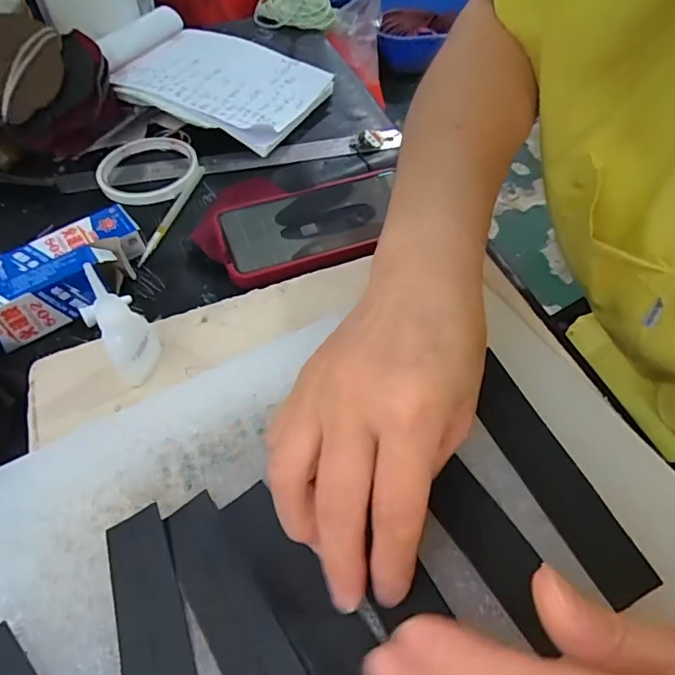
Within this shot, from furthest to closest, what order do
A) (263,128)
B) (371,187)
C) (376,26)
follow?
(376,26) > (263,128) > (371,187)

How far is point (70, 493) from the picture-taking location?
0.24 m

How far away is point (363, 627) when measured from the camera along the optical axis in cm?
19.5

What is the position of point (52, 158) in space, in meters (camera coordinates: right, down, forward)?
(-0.263, -0.166, 0.466)

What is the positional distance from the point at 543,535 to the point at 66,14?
658 mm

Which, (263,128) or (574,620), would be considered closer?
(574,620)

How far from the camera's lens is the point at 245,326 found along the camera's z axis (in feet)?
1.02

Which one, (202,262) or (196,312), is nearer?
(196,312)

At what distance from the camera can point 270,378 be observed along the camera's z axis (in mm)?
269

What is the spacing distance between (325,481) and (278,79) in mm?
457

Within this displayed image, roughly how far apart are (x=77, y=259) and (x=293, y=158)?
0.711 ft

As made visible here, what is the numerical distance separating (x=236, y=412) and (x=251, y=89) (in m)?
0.38

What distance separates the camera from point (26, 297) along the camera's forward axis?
1.055 feet

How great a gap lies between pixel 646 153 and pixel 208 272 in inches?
11.38

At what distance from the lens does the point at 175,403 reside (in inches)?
10.26

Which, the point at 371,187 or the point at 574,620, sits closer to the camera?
the point at 574,620

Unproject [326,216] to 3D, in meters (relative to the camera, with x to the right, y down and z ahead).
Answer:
(-0.008, -0.094, 0.395)

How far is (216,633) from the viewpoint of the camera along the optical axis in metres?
0.20

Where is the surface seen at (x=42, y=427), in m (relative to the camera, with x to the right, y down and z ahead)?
(-0.164, 0.050, 0.281)

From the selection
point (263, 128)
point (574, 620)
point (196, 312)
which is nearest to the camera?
point (574, 620)

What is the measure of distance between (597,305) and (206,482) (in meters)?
0.26

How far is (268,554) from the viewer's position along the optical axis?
0.694 ft

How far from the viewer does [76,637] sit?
0.654 feet
